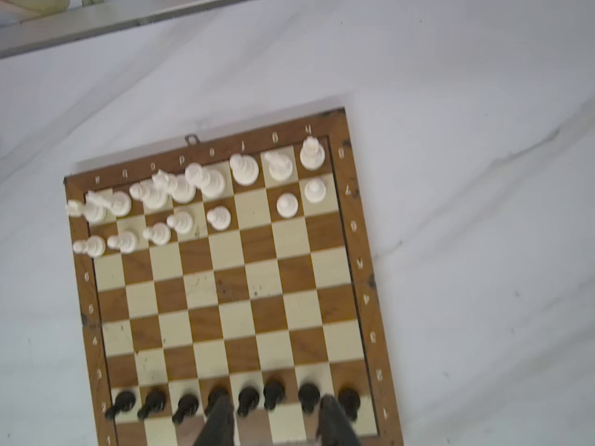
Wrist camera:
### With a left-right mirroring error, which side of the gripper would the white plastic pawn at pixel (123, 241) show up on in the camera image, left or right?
Right.

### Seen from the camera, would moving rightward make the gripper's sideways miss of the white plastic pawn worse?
Yes.

